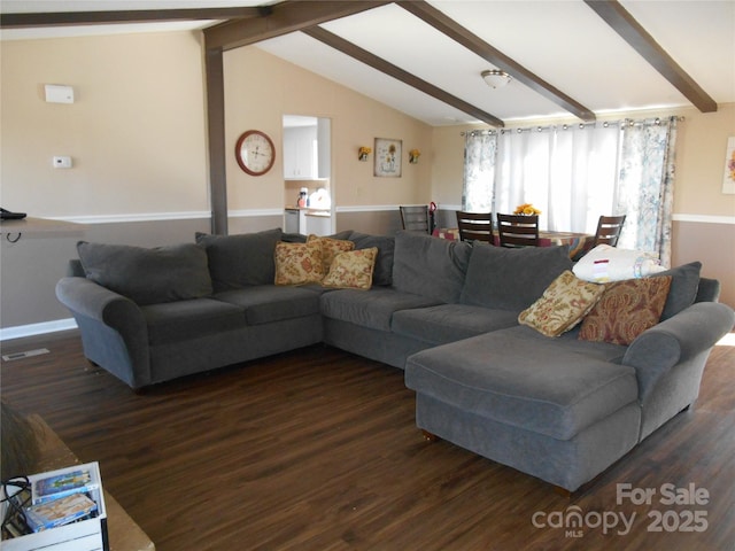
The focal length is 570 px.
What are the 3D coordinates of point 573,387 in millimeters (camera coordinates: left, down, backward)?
(-856, 465, -2350)

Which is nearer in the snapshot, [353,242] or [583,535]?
[583,535]

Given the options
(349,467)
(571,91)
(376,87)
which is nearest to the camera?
(349,467)

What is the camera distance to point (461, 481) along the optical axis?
2.57 meters

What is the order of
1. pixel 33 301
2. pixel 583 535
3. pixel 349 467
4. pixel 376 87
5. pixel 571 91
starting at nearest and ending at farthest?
1. pixel 583 535
2. pixel 349 467
3. pixel 33 301
4. pixel 571 91
5. pixel 376 87

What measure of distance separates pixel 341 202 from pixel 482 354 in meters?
4.97

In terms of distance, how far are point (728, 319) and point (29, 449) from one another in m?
3.28

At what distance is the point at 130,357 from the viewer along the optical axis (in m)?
3.44

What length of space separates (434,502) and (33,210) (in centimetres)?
424

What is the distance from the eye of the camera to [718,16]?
403 centimetres

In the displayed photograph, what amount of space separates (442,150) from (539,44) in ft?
11.6

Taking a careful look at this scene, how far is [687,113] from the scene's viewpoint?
19.8 feet

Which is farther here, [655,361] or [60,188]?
[60,188]

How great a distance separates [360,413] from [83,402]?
167 cm

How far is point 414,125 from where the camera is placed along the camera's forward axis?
833 centimetres

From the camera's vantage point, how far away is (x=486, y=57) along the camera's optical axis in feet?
17.0

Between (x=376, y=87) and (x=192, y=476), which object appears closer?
(x=192, y=476)

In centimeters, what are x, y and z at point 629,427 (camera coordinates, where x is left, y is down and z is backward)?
(-122, 71, -263)

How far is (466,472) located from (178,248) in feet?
8.75

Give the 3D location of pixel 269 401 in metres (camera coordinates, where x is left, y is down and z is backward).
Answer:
(0.60, 0.77, -3.46)

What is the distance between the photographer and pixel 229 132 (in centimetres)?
613

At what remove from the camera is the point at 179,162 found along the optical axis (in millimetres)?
5715

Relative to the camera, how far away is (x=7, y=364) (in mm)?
4066
